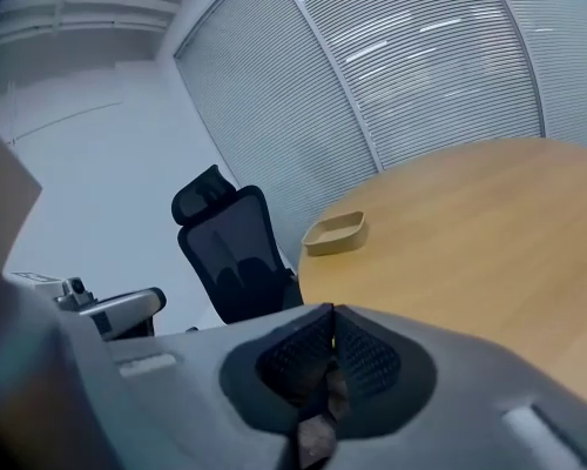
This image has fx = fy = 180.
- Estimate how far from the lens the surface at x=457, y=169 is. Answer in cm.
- Roughly 45.2 cm.
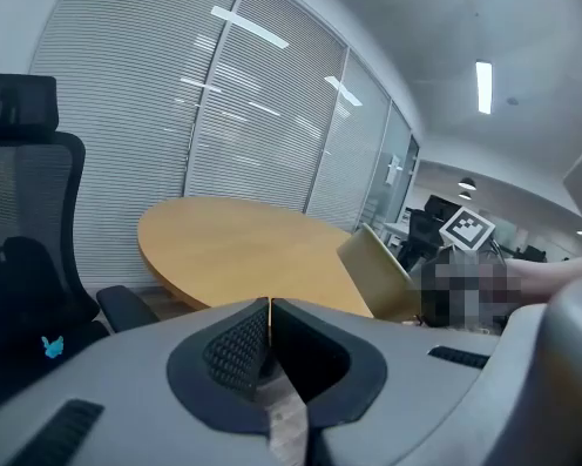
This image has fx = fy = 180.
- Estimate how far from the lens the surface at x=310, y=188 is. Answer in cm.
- Roughly 185.3 cm.
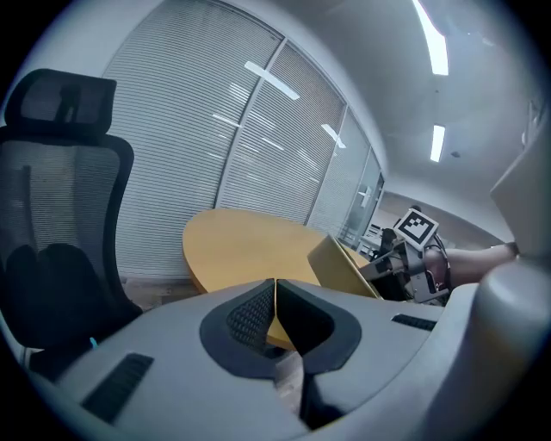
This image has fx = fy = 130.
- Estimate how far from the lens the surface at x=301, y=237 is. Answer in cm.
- Roughly 83.0 cm.
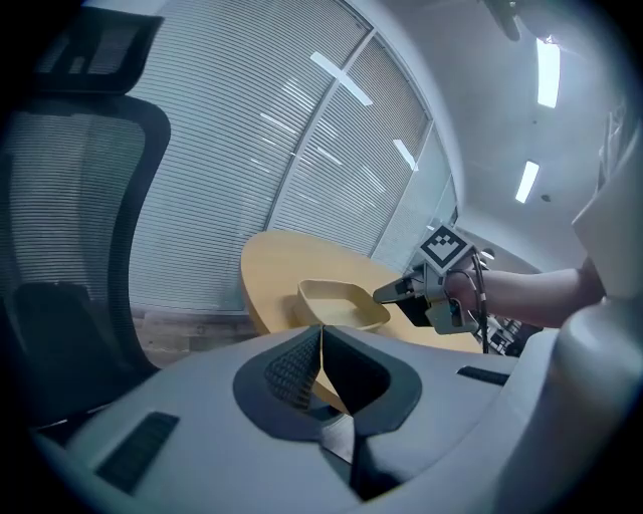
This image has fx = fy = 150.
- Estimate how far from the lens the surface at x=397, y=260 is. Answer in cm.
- Roughly 223.5 cm.
